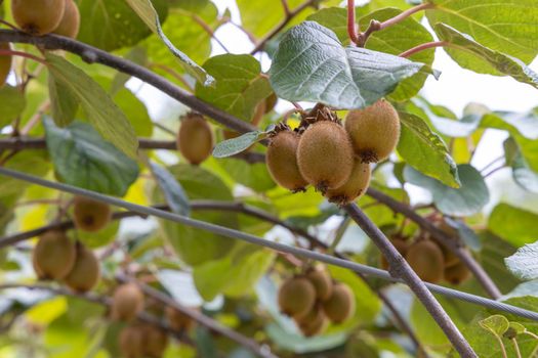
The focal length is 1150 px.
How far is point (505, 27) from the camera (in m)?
1.158
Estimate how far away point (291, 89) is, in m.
0.944
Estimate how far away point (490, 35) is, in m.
1.177
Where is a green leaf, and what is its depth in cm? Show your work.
Position in the image: (333, 69)
Opposite edges: (274, 60), (421, 69)
Size in pixels = sqrt((421 - 274)^2 + (69 - 60)^2) = 147 px
Real size: about 12.3 cm
Depth = focal length * real size / size in pixels = 1150 * 12.3 / 147 = 96.2 cm
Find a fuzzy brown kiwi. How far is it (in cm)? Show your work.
Position in the image: (325, 155)
Opposite edges: (323, 121), (327, 189)
Size in pixels = sqrt((327 - 323)^2 + (189 - 121)^2) = 68 px
Real size: about 6.0 cm
Depth = focal length * real size / size in pixels = 1150 * 6.0 / 68 = 101.5 cm
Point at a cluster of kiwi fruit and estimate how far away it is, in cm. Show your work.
Position in the image: (333, 150)
Opposite edges: (269, 171), (399, 129)
Size in pixels = sqrt((399 - 269)^2 + (171 - 129)^2) = 137 px
Real size: about 12.0 cm
Depth = focal length * real size / size in pixels = 1150 * 12.0 / 137 = 100.7 cm
